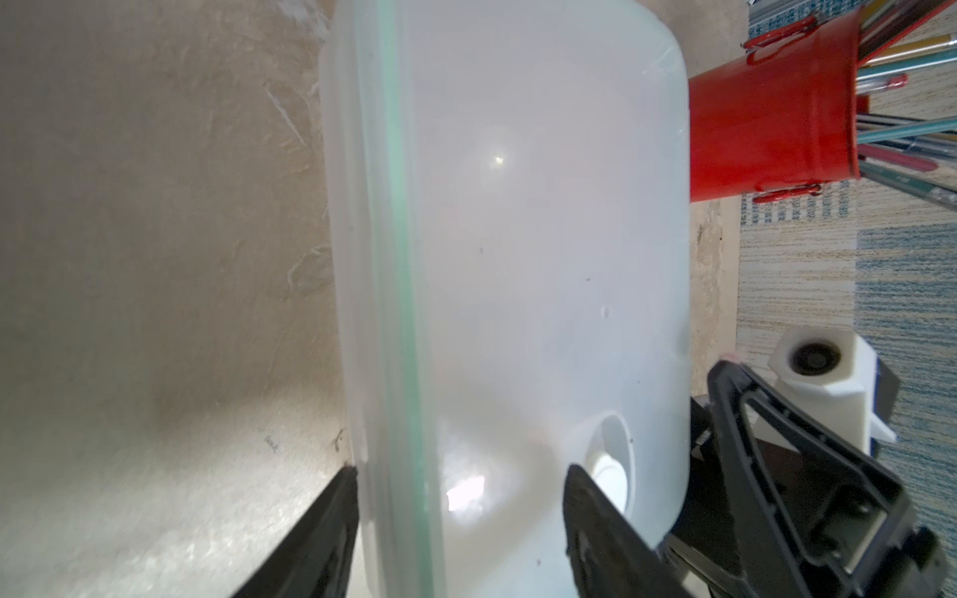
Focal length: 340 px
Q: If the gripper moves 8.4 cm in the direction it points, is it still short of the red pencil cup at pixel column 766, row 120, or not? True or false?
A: True.
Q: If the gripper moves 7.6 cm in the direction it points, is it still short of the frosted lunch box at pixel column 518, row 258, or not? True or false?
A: False.
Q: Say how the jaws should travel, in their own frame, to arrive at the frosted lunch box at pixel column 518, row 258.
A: Right 17 mm, up 49 mm, forward 35 mm.
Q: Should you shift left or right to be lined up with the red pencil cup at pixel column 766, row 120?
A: Right.
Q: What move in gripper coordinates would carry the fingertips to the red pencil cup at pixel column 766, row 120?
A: Right 192 mm, up 82 mm, forward 170 mm.
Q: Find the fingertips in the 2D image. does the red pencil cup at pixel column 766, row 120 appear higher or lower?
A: Higher.
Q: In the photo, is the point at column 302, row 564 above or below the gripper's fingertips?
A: Below.
